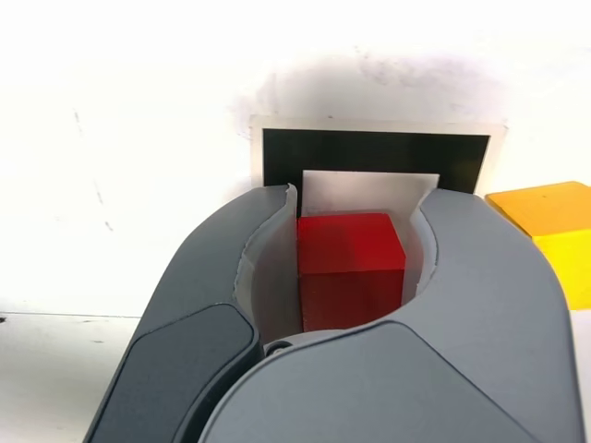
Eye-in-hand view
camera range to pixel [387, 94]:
14cm
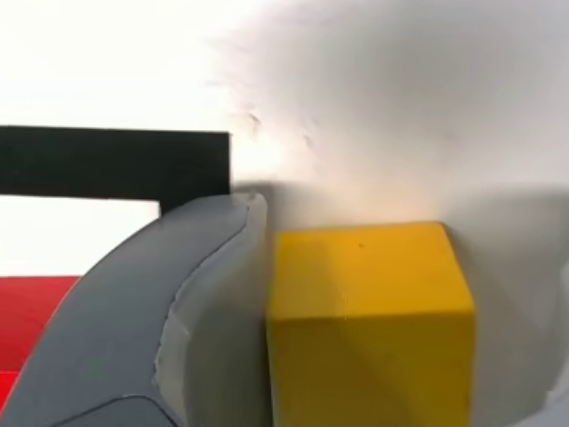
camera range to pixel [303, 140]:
14cm
